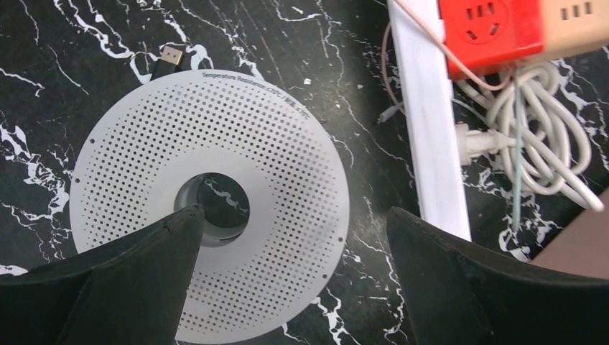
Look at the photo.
1. Someone who gets it right says the long white socket strip at (426, 83) is on which side of the gripper in the camera view, left or right?
right
2. To push the long white socket strip at (426, 83) off the farther of the photo's left and right edges, which side of it do I poke, left or right?
right
3. If the red adapter at (493, 28) were nudged toward the picture's centre line, which way would it travel, right or left?
left
4. If objects in the photo were listed from top to bottom, which of the red adapter at (493, 28) or the long white socket strip at (426, 83) would come earlier?
the red adapter
